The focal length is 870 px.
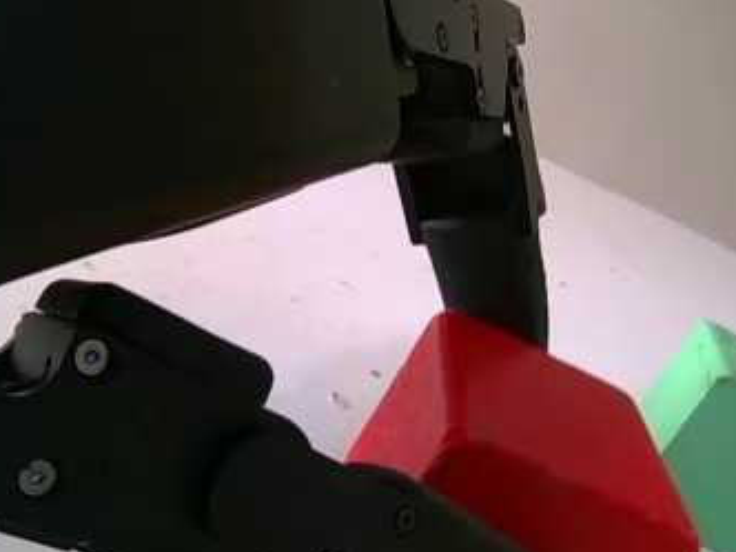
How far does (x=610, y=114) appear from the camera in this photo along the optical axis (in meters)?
0.439

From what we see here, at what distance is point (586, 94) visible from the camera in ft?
1.423

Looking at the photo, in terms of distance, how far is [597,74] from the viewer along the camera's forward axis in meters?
0.429

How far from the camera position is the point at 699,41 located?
424 mm

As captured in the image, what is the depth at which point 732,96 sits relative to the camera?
1.436 ft
